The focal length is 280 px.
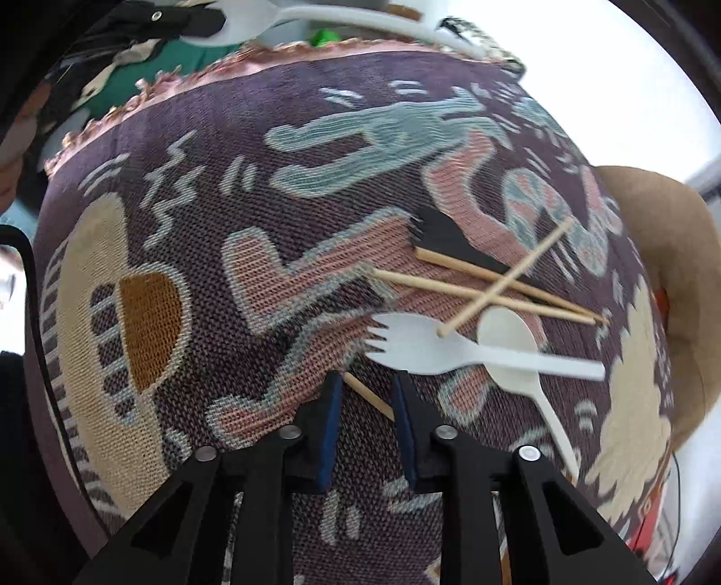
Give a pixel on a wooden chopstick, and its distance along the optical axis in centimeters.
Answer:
(367, 396), 12.4 centimeters

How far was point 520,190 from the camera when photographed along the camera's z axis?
181 millimetres

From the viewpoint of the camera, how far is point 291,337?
12.3cm

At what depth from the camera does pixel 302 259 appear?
0.436 feet

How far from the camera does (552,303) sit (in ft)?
0.52

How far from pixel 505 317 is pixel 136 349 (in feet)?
0.64

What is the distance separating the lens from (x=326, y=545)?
3.97 inches

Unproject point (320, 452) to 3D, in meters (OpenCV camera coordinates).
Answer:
(-0.013, 0.043, 0.074)

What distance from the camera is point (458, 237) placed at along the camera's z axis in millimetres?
146

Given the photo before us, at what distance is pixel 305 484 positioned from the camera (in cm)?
6.6

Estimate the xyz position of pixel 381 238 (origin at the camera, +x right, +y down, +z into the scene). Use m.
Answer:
(0.009, -0.038, 0.145)

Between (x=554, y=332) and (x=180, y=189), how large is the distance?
25.7cm

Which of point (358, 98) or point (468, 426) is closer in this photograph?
point (468, 426)

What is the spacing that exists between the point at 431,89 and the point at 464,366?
0.25 m

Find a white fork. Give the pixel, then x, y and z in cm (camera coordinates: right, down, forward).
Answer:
(432, 351), at (3.1, 1.9, 12.5)

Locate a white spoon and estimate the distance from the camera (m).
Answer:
(509,338), 0.136 m

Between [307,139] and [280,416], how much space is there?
0.536ft

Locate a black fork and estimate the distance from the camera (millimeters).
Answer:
(455, 243), 144 millimeters

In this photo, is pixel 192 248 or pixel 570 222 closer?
pixel 192 248

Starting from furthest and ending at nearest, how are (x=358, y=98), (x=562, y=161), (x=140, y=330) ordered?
(x=562, y=161) > (x=358, y=98) > (x=140, y=330)

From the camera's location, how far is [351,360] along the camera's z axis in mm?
127
